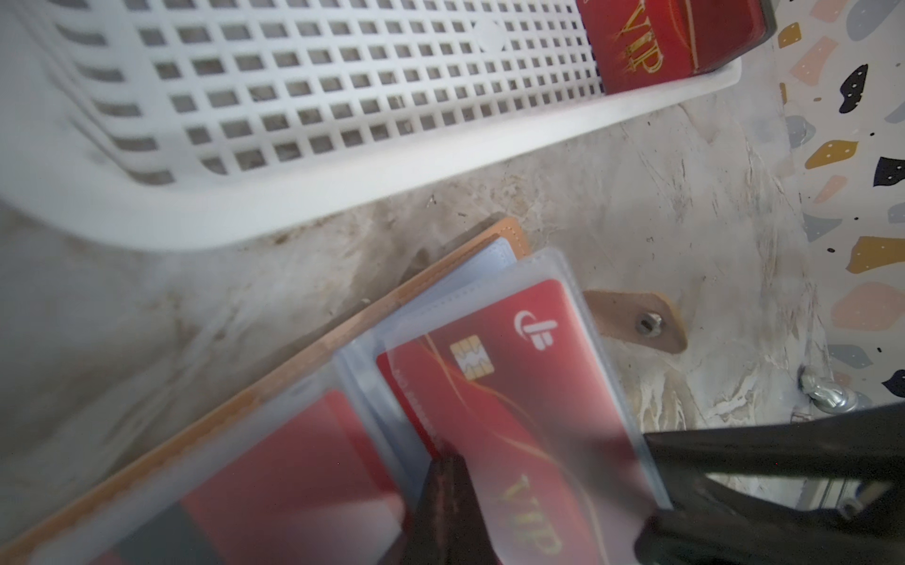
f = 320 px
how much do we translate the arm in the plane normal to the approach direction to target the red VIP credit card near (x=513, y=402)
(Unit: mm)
17 to the right / 28 up
